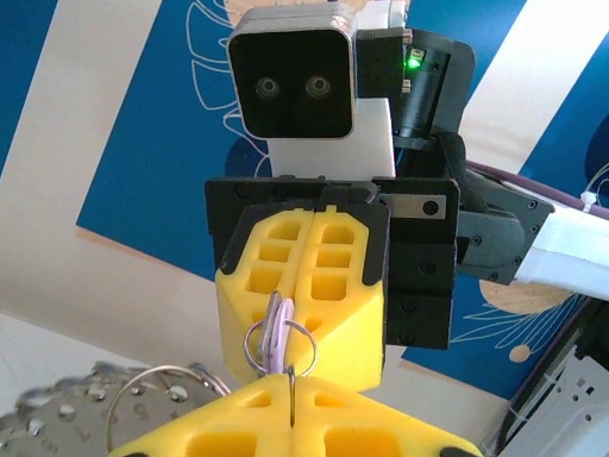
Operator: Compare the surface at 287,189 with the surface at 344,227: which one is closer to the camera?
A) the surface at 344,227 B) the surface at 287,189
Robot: A)
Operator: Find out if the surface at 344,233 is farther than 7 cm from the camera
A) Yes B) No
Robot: A)
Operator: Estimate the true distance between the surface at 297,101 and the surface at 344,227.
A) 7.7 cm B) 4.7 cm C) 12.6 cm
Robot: B)
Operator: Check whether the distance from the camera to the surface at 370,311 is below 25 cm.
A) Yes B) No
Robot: A)
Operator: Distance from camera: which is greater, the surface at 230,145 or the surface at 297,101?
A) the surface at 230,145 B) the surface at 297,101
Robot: A)
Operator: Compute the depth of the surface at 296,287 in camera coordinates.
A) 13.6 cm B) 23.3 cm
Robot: A)
